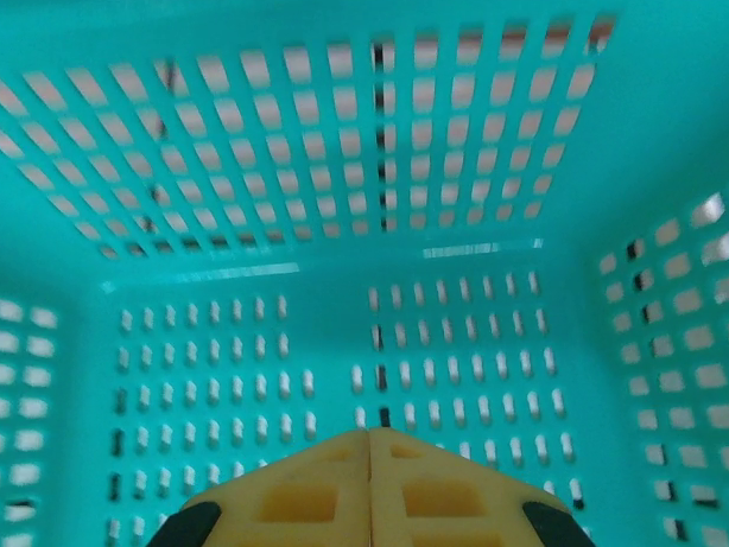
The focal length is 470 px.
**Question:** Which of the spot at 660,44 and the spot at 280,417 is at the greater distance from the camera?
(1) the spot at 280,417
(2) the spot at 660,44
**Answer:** 1

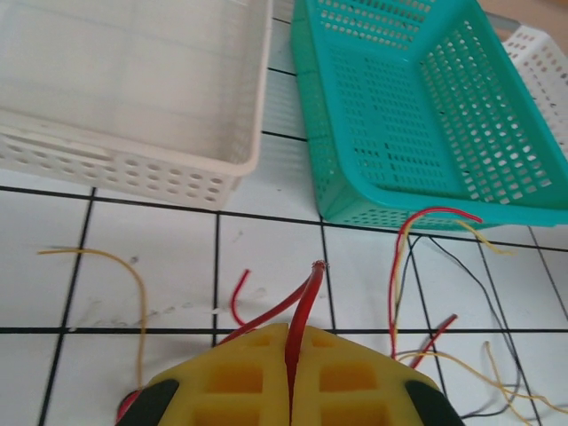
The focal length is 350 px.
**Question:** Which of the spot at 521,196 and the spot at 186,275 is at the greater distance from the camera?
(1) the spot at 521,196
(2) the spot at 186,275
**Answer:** 1

